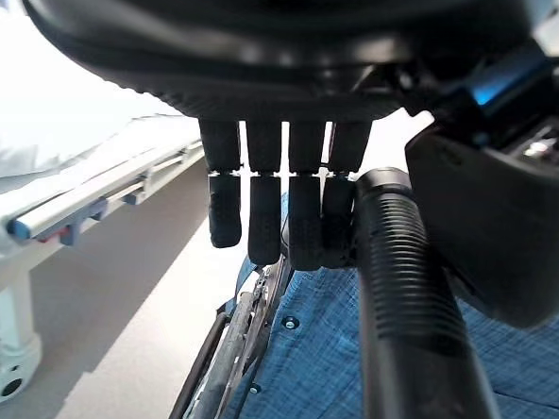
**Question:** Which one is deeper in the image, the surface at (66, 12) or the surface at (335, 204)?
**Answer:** The surface at (335, 204)

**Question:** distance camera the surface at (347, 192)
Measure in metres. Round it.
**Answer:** 0.10 metres

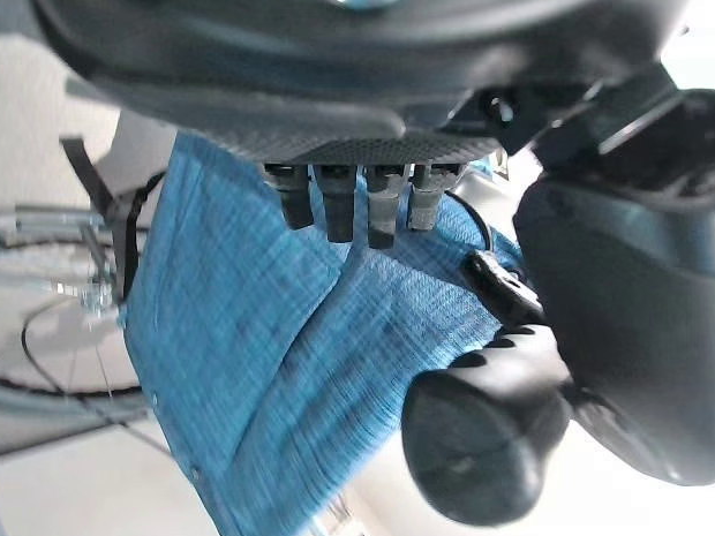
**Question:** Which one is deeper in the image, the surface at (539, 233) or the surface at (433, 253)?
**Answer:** The surface at (433, 253)

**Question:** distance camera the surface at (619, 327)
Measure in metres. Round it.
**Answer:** 0.07 metres

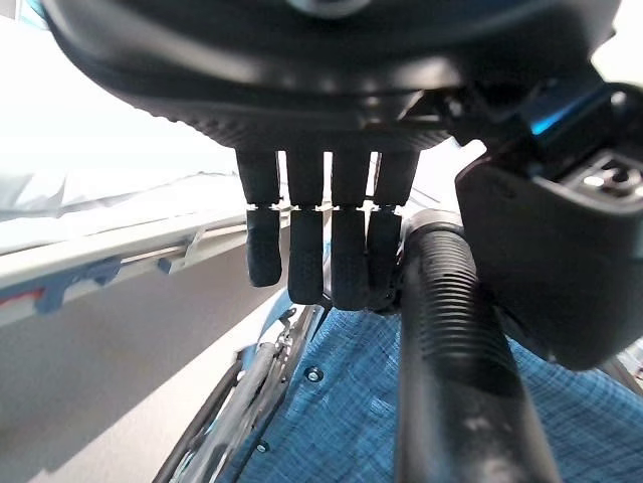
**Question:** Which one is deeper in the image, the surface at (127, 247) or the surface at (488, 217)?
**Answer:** The surface at (127, 247)

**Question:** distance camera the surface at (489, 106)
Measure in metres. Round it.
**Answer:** 0.05 metres

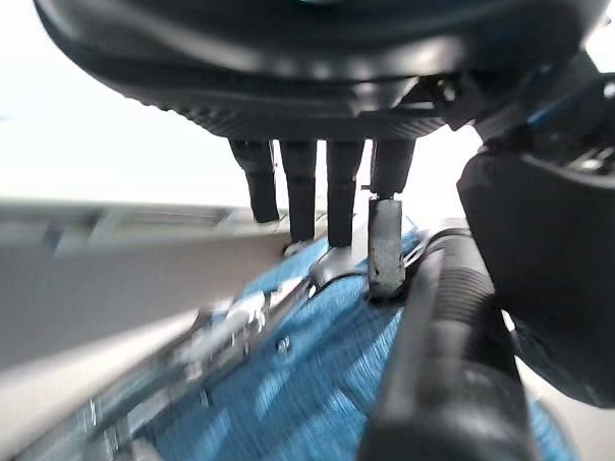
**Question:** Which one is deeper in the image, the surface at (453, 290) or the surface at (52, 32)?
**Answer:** The surface at (453, 290)

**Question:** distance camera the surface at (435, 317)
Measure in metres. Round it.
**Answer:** 0.11 metres

